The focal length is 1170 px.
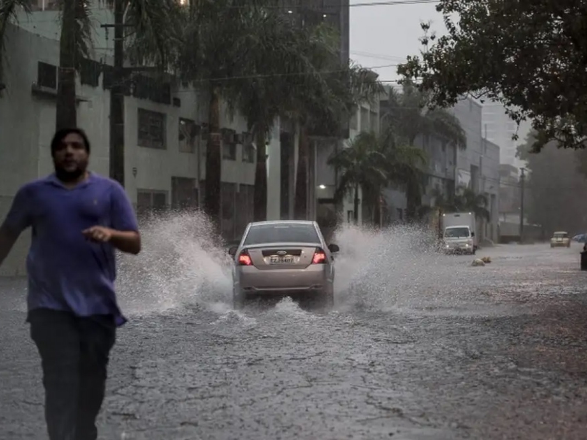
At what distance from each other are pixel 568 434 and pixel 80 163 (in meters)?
3.89

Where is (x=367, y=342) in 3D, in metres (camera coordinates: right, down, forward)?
(0.89, 1.48, 14.21)

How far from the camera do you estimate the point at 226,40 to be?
135ft

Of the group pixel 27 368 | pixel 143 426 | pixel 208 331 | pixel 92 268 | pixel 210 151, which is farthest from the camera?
pixel 210 151

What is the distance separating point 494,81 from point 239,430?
17119 mm

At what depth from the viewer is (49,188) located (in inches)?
253

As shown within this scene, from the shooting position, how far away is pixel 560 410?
905 centimetres

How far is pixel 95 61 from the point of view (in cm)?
3980

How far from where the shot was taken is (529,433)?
808 centimetres

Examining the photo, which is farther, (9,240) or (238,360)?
(238,360)

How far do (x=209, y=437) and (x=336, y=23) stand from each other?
71.5 meters

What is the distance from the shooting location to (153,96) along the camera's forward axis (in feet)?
150

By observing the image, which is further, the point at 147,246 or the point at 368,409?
the point at 147,246

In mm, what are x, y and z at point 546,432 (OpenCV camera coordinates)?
(1749, 1471, 8088)

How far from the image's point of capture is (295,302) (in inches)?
777

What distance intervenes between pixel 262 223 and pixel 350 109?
33408 millimetres

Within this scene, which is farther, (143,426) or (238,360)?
(238,360)

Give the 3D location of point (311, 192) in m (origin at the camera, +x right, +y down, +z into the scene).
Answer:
(1.03, -1.61, 68.12)

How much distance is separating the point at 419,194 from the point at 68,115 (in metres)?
47.9

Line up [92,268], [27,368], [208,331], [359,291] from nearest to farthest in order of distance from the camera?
[92,268] < [27,368] < [208,331] < [359,291]

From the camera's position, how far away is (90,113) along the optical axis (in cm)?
4009

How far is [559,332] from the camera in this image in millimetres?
15879

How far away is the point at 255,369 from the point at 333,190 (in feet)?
208
